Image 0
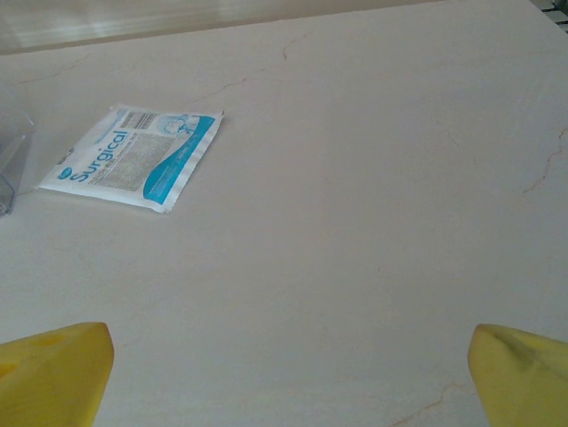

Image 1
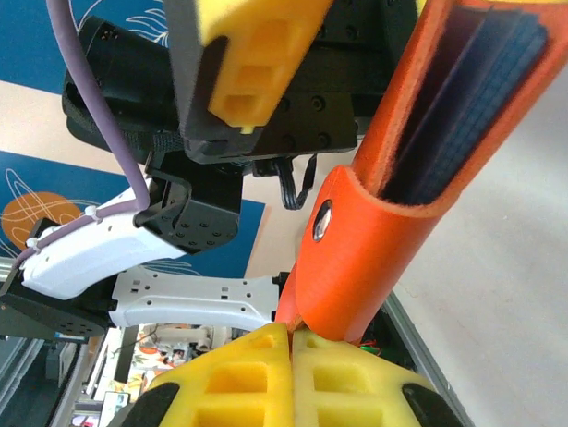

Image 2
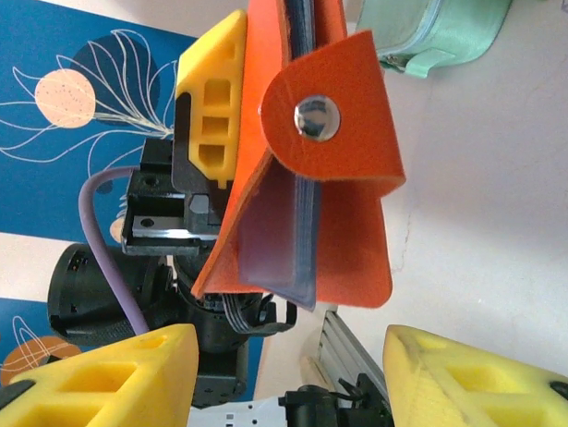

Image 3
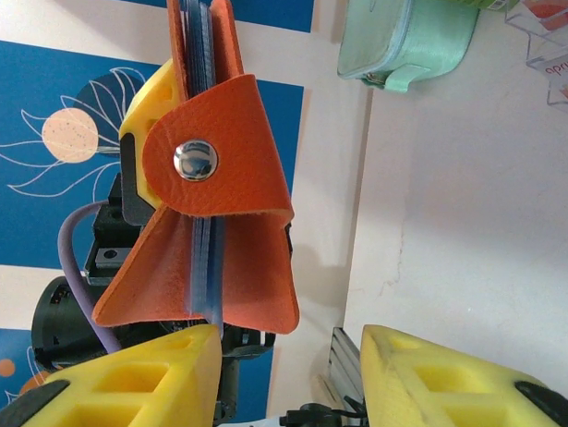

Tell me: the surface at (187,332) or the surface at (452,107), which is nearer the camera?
the surface at (187,332)
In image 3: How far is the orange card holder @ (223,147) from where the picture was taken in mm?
roughly 87 millimetres
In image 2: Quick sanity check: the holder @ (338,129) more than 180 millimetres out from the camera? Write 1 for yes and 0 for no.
0
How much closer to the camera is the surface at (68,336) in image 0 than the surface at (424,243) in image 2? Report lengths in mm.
390 millimetres
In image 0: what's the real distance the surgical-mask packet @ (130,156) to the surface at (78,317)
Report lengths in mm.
roughly 117 millimetres
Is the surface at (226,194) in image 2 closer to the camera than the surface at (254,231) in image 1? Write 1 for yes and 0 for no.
1
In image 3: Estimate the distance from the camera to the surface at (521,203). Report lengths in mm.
roughly 307 millimetres
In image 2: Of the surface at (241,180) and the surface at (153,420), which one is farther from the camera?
the surface at (241,180)
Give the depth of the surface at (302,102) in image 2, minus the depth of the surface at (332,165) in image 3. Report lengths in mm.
-674 millimetres
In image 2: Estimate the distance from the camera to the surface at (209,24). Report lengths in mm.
roughly 666 millimetres
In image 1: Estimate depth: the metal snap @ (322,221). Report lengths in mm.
roughly 73 millimetres
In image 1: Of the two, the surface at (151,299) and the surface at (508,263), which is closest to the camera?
the surface at (508,263)
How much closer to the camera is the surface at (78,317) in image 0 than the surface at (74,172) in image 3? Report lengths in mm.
502 millimetres
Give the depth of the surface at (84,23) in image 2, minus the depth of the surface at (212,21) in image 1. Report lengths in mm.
564 millimetres
